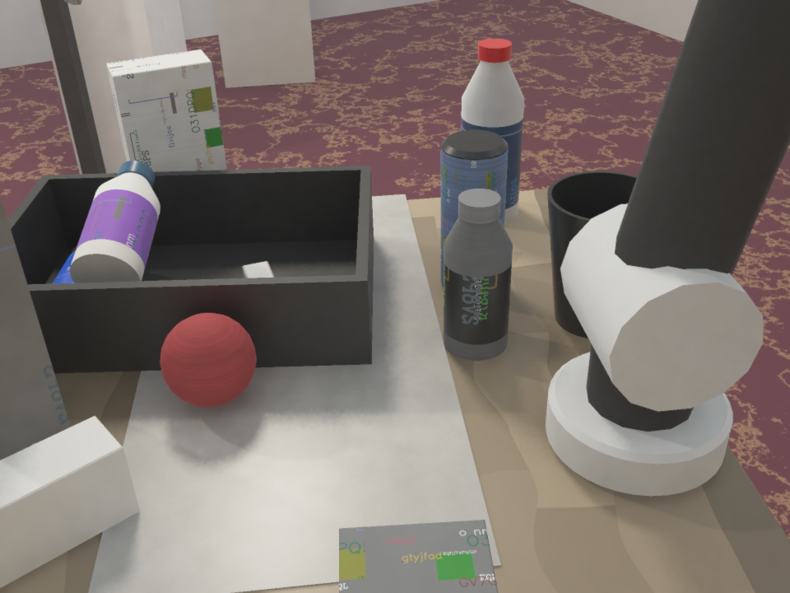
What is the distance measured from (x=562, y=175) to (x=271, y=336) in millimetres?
2000

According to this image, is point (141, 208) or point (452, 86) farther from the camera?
point (452, 86)

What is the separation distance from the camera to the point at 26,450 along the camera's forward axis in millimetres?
505

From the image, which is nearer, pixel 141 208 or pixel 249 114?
pixel 141 208

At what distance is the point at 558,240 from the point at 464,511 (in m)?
0.23

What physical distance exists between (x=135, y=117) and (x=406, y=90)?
249.7cm

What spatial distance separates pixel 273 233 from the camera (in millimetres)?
811

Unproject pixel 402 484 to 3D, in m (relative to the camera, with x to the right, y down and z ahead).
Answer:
(0.005, 0.120, 0.549)

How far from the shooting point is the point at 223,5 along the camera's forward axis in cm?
307.4

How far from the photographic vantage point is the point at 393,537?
16.74 inches

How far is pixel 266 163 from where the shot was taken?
8.685ft

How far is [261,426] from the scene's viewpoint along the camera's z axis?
1.970 ft

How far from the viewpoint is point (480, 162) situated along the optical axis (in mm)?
661

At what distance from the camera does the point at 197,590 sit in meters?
0.48

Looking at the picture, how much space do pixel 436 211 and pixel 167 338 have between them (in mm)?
358

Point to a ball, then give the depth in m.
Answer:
(207,360), 0.578 m

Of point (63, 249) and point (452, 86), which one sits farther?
point (452, 86)

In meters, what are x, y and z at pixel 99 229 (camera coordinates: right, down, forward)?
(-0.222, -0.051, 0.647)
